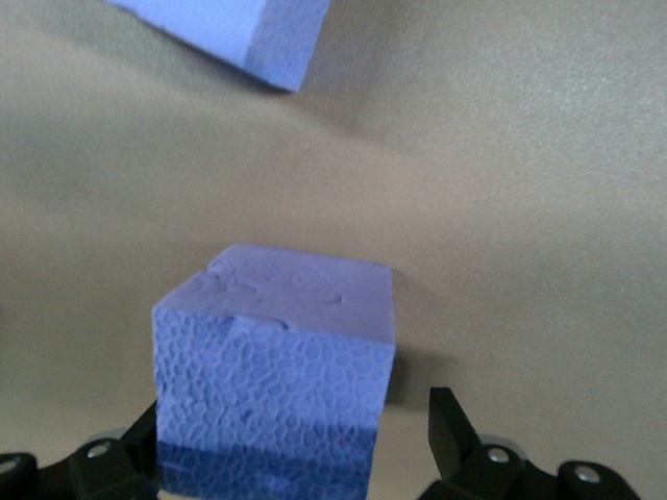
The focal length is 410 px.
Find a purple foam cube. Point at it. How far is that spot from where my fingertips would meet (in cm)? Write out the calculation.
Where the fingertips would meet: at (311, 407), depth ≈ 16.4 cm
Purple foam cube: at (276, 346), depth ≈ 9.3 cm
Forward = object depth − fingertip depth = 9.3 − 16.4 = -7.1 cm
Right of the fingertips ≈ -0.3 cm
Down from the fingertips ≈ -4.1 cm
Straight-line distance = √(forward² + right² + down²) = √((-7.1)² + (-0.3)² + (-4.1)²) = 8.2 cm
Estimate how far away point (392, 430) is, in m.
0.17
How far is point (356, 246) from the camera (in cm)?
14.6
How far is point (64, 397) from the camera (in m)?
0.18
